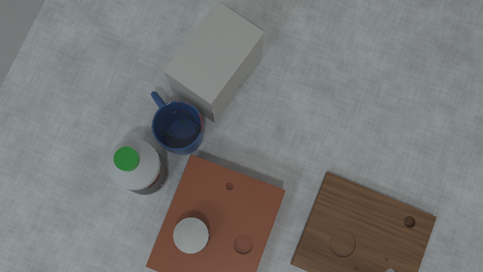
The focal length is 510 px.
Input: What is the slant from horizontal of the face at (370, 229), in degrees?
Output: 0
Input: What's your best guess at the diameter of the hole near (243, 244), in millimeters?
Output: 27
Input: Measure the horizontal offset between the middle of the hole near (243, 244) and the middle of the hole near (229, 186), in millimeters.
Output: 82
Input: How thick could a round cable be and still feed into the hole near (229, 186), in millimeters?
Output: 11
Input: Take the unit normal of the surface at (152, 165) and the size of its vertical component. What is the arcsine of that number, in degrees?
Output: 35
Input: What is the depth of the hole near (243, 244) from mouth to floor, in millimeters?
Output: 7
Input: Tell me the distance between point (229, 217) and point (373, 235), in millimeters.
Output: 211
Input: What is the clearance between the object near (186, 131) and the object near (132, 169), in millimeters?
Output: 9
